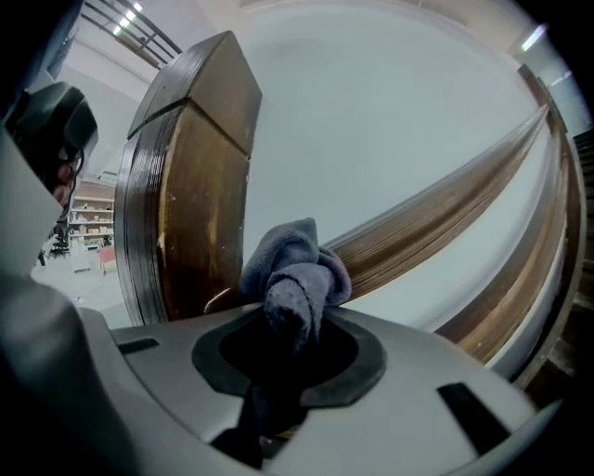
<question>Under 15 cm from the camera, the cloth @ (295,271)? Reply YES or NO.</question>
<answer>YES</answer>
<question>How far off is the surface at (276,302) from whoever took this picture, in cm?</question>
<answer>I'd estimate 7.5 cm.</answer>
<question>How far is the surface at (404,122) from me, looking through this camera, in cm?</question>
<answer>Roughly 16.7 cm from the viewpoint.</answer>
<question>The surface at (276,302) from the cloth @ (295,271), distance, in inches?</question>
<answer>It comes to 0.8 in.</answer>
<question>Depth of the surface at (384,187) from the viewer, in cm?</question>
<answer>About 17.9 cm.</answer>
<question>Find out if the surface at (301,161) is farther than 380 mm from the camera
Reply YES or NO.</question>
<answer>NO</answer>
